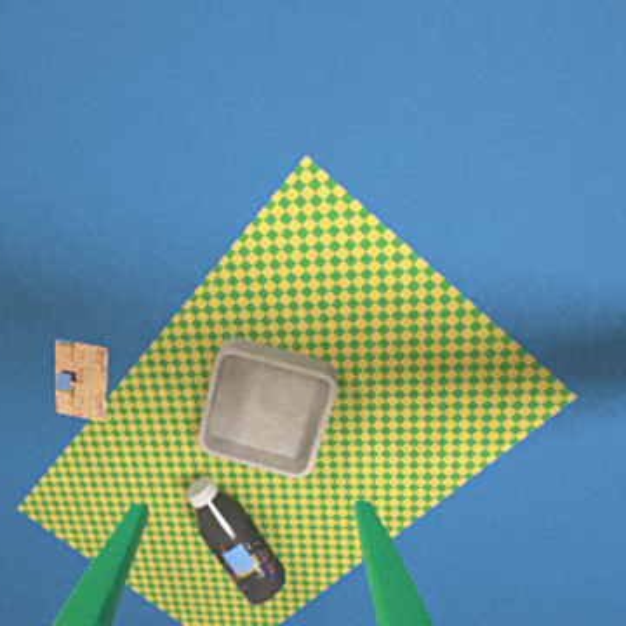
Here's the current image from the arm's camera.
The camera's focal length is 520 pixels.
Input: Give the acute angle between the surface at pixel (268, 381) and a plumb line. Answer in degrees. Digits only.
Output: 90
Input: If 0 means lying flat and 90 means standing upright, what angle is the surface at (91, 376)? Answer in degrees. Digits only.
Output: 0
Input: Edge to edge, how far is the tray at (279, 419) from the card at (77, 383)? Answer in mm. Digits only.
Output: 105
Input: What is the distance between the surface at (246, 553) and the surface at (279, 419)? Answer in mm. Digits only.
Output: 141
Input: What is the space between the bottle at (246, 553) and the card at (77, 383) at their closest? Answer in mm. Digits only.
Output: 112
